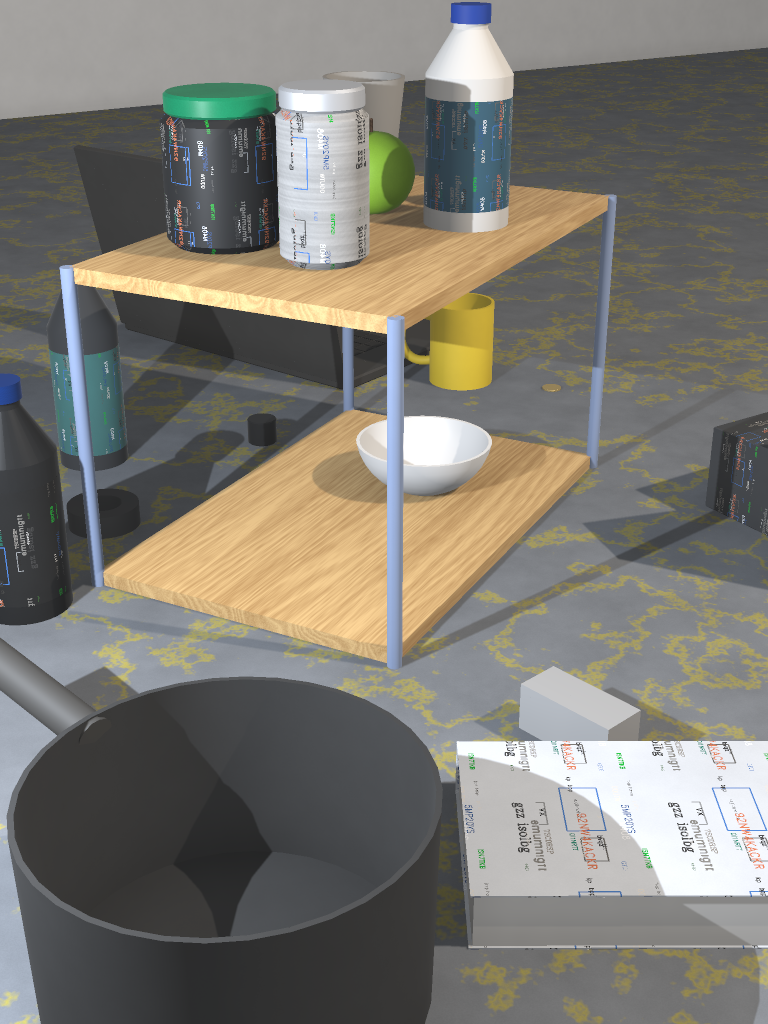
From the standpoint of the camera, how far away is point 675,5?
406.3 cm

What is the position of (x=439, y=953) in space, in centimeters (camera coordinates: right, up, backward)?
(2.8, -22.6, -70.1)

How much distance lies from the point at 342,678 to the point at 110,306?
3.105ft

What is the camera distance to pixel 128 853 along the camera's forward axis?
2.416 ft

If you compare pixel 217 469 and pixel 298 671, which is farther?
pixel 217 469

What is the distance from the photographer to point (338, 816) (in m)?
0.74

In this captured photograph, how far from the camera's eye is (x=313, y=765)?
73.7 centimetres

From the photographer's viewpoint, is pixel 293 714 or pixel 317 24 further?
pixel 317 24

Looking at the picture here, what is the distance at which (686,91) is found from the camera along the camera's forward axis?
346.6 cm

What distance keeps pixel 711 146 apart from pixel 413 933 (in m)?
2.44

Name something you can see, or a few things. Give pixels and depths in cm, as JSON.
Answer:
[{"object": "jar", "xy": [220, 167], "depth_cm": 95.7}, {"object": "bowl", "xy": [428, 449], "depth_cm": 124.4}]

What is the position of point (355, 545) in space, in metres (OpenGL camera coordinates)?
(-0.023, -0.027, -1.100)

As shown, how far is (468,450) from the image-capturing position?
4.019 ft

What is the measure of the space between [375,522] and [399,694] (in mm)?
246

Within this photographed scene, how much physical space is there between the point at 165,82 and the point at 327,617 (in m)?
2.56

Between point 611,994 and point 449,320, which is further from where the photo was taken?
point 449,320

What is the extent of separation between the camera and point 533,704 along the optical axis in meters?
0.87

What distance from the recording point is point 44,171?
8.321 ft
